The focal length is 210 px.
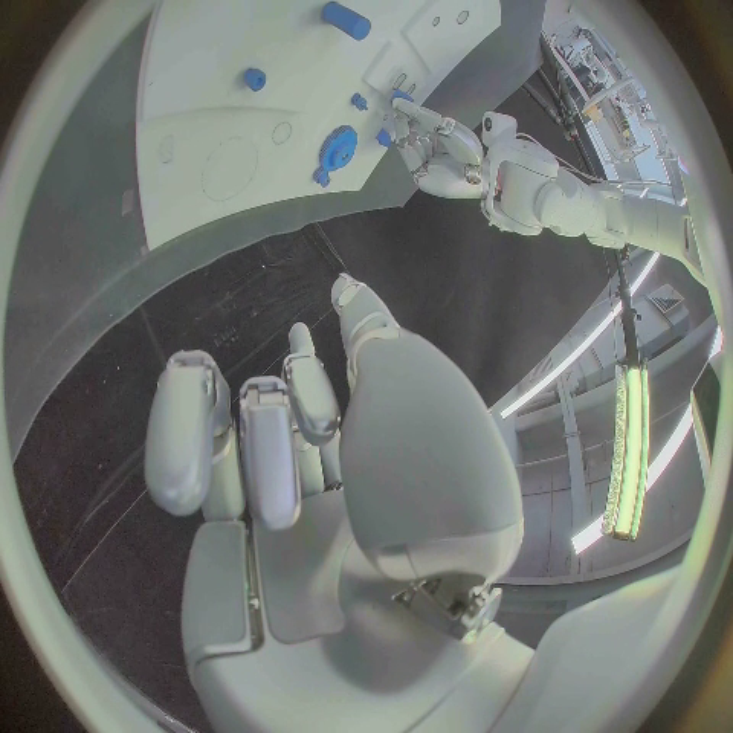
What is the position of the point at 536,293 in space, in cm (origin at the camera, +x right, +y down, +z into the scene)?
(93.7, -30.6, 82.7)

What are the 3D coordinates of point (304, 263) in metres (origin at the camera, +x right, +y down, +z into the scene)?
(-0.248, -0.373, 0.873)

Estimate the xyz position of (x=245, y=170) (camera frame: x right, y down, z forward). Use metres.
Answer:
(-0.122, -0.167, 0.162)

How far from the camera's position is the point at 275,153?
0.568 feet

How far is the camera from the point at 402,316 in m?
1.038

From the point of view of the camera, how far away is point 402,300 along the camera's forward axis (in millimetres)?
1012

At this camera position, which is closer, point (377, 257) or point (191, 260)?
point (191, 260)

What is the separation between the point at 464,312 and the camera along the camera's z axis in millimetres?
964

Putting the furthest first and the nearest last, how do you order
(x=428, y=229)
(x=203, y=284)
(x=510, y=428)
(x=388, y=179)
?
(x=510, y=428) > (x=428, y=229) > (x=203, y=284) > (x=388, y=179)

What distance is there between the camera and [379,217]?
0.891 m

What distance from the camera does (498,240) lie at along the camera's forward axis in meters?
0.787

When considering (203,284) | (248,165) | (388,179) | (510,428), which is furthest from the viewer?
(510,428)

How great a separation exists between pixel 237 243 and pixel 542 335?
137.4 centimetres

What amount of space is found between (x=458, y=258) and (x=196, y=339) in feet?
3.723

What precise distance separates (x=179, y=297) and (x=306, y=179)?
2.069 ft

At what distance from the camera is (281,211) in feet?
0.894

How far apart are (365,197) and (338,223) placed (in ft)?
1.820

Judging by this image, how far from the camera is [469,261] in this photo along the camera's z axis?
86.8 cm

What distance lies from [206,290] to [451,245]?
1.052 meters

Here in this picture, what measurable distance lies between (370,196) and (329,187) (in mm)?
191

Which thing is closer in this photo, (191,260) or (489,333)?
(191,260)

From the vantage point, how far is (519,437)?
237.6 centimetres

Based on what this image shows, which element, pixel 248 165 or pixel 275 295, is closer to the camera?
pixel 248 165
